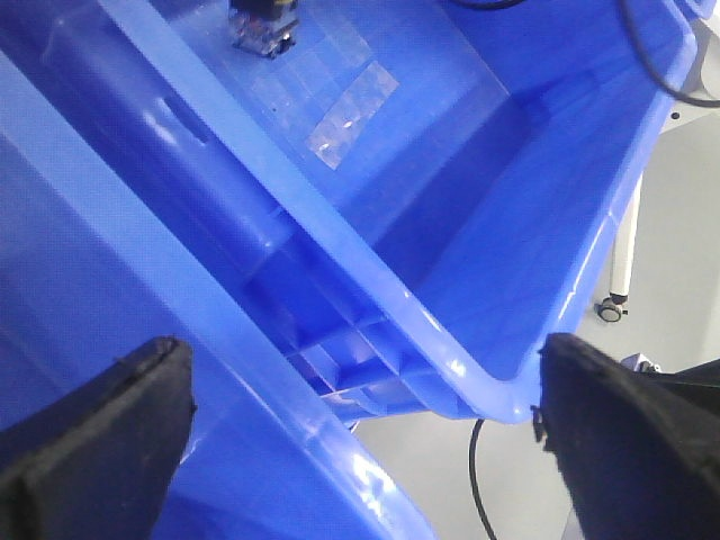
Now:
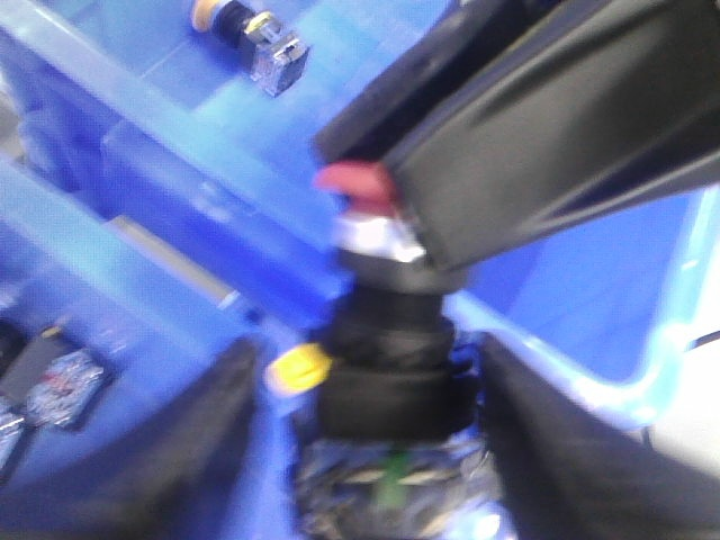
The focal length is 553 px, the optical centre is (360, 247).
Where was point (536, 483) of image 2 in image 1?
on the gripper
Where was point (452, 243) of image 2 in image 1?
moved
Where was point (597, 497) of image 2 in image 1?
on the gripper
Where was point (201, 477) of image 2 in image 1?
on the gripper
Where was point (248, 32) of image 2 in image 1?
out of view
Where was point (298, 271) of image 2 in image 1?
[239, 214]
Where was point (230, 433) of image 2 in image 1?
on the gripper
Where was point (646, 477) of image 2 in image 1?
on the gripper
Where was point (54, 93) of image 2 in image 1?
out of view
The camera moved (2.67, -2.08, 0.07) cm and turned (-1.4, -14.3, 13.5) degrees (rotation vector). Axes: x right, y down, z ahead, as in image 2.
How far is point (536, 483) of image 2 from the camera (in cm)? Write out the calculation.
Same point in image 1: it moves with the camera, so can't triangulate
Depth ≈ 7.6 cm
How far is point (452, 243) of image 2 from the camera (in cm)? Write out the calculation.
Same point in image 1: it moved, so can't triangulate
Depth ≈ 10.6 cm
